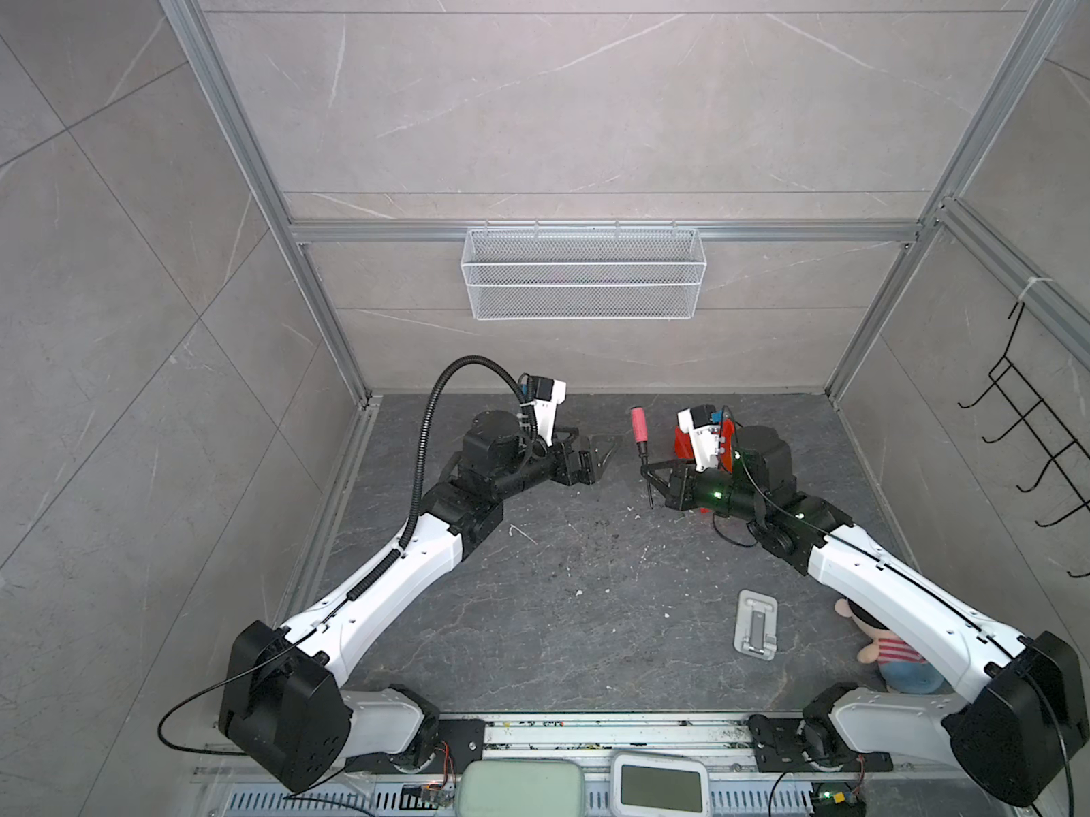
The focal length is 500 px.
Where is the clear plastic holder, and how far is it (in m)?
(755, 631), 0.848 m
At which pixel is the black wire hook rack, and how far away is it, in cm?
(1006, 381), 78.9 cm
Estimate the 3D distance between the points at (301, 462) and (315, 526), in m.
0.15
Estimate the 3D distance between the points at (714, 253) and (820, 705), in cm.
79.3
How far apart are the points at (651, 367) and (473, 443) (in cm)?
74.9
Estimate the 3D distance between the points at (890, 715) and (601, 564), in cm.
50.1
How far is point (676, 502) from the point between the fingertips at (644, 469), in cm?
10.7
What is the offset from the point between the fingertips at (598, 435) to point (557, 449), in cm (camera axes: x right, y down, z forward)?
-5.8, 1.9, -8.9
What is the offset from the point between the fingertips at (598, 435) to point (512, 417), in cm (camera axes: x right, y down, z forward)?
-11.0, -2.2, -14.6
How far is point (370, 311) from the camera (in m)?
1.09
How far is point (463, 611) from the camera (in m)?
0.89
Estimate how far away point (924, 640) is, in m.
0.46
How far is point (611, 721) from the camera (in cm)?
78.1
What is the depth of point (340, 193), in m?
0.90
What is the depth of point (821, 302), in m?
1.09
